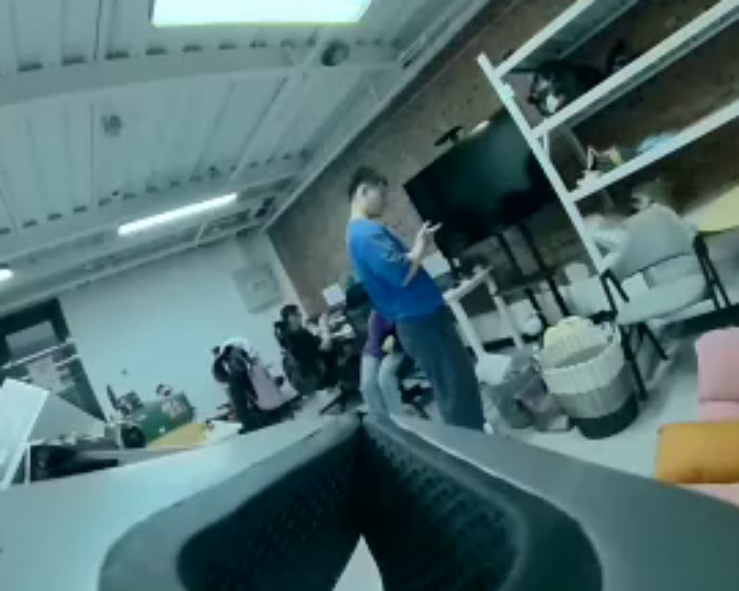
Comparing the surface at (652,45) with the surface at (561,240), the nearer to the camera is the surface at (652,45).
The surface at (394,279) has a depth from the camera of 6 feet.
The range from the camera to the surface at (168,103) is 9 feet.
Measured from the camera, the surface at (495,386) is 8 feet away.
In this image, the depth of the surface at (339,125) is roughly 14 feet.
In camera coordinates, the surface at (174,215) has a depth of 13 feet.
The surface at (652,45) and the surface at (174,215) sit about 14 feet from each other.
